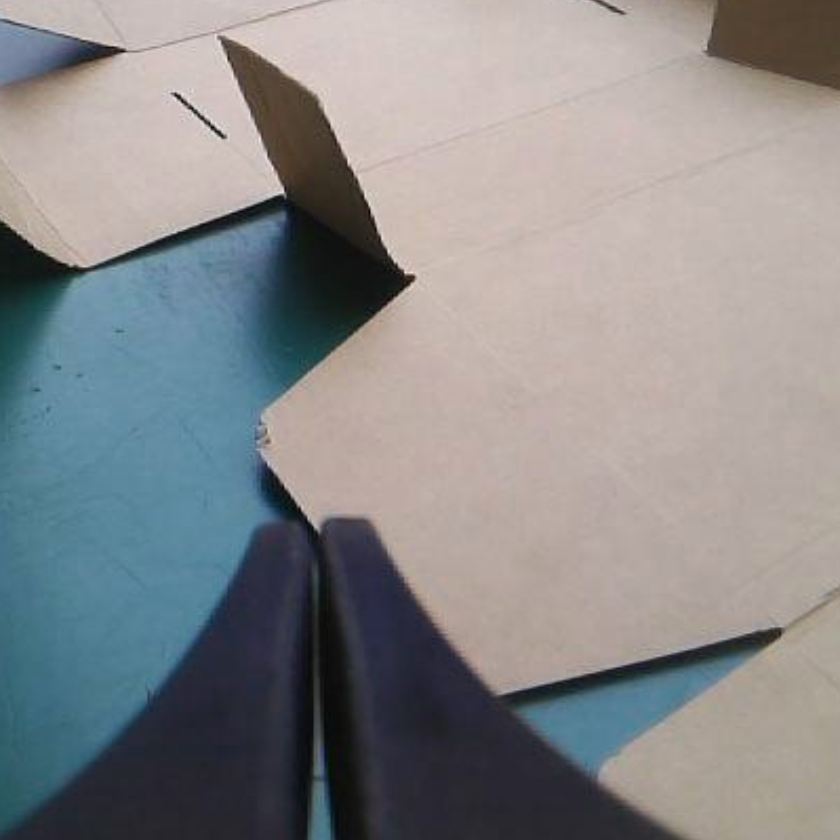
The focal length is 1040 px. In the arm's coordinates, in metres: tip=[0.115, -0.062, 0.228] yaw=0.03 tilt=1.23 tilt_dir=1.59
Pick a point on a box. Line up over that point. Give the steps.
Box: at (651, 354)
Going straight down, the gripper lands: below the picture
Offset right in the picture ≈ 0.136 m
Offset up in the picture ≈ 0.224 m
Picture right, in the arm's axes = (cos(yaw), sin(yaw)) = (cos(0.03), sin(0.03)) = (1.000, 0.030)
Picture up, in the arm's axes = (-sin(yaw), cos(yaw)) = (-0.030, 1.000)
Move = offset right · picture right + offset up · picture up = 0.136 · (1.000, 0.030) + 0.224 · (-0.030, 1.000) = (0.129, 0.228) m
Target = tip + move = (0.115, -0.062) + (0.129, 0.228) = (0.244, 0.166) m
Distance to move = √(0.129² + 0.228²) = 0.262 m
Lined up to begin with (within 0.02 m)? 0.262 ≥ 0.02, so no
